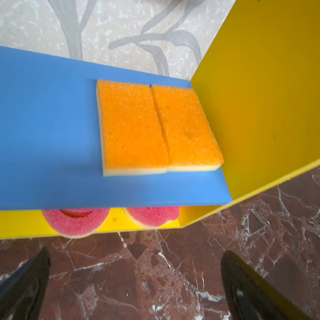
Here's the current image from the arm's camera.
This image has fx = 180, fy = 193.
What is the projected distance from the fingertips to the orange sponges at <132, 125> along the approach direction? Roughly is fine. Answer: About 14 centimetres, forward only.
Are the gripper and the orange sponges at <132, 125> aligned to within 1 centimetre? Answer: Nope.
